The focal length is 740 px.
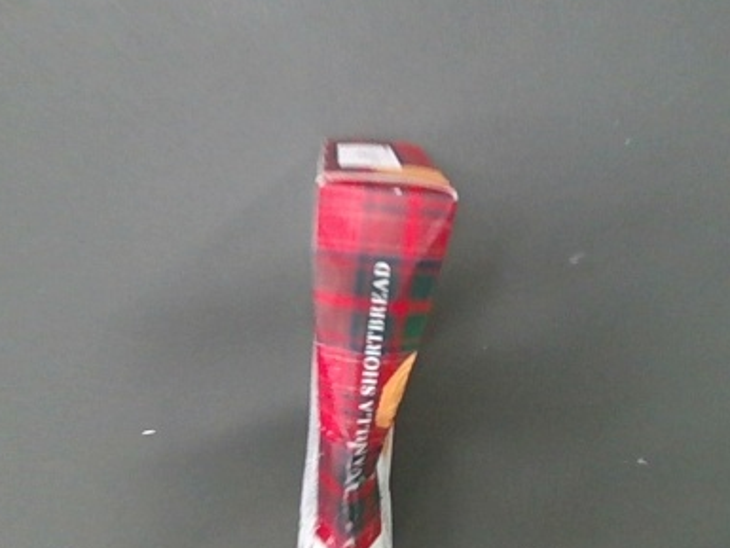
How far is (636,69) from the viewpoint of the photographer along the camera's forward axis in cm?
31.6

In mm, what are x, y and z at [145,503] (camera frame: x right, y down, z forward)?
(-108, 113, 351)

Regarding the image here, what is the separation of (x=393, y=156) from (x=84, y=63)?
13.2 centimetres

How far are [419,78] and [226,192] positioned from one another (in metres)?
0.094

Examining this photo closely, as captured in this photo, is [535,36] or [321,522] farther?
[535,36]

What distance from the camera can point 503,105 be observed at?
31.6cm

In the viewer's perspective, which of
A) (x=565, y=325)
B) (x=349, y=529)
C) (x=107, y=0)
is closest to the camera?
(x=349, y=529)

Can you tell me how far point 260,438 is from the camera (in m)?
0.348

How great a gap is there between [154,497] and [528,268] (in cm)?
21.0

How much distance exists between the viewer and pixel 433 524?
368 mm

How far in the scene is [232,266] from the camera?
0.324 meters

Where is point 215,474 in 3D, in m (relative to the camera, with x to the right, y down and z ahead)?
(-0.073, 0.098, 0.350)

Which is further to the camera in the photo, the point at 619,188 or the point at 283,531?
the point at 283,531

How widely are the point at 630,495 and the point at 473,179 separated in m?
0.186

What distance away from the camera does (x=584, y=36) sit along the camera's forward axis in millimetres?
311

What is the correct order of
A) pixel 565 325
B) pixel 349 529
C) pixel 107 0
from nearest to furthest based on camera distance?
pixel 349 529 < pixel 107 0 < pixel 565 325

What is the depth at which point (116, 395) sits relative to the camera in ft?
1.102

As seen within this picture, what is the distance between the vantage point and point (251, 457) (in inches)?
13.76

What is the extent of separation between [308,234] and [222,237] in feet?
0.122

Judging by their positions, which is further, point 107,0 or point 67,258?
point 67,258

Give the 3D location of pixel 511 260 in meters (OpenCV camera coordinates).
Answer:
(0.066, -0.006, 0.334)

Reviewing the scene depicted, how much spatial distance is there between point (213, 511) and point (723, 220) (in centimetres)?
27.7

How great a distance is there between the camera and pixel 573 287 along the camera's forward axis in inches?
13.39
